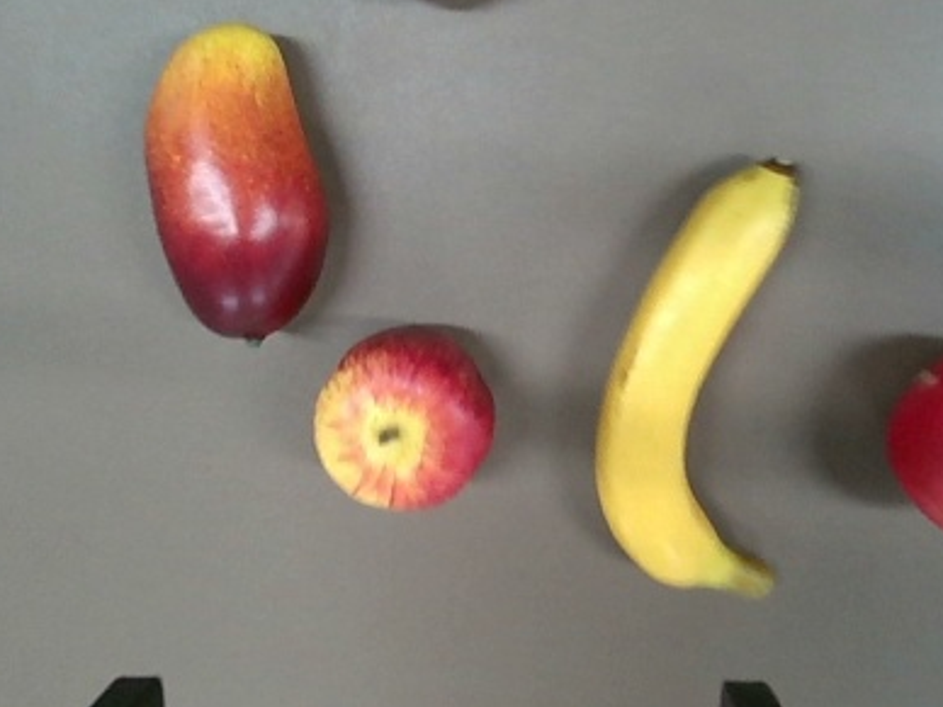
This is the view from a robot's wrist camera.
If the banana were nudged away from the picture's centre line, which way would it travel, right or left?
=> right
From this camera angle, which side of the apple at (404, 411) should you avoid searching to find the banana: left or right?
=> left
